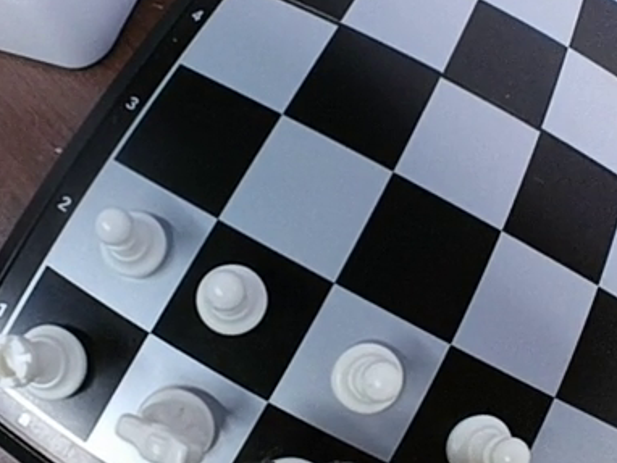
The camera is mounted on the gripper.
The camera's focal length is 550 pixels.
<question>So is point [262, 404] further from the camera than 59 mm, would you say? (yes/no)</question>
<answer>yes</answer>
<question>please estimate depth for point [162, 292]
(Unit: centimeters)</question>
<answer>approx. 12.5 cm</answer>
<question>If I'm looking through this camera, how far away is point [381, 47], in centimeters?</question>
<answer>approx. 14.3 cm</answer>
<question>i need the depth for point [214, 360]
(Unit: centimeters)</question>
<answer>approx. 12.2 cm</answer>
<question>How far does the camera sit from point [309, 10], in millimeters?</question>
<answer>approx. 145 mm</answer>
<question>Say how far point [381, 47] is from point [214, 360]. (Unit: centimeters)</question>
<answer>approx. 9.2 cm</answer>
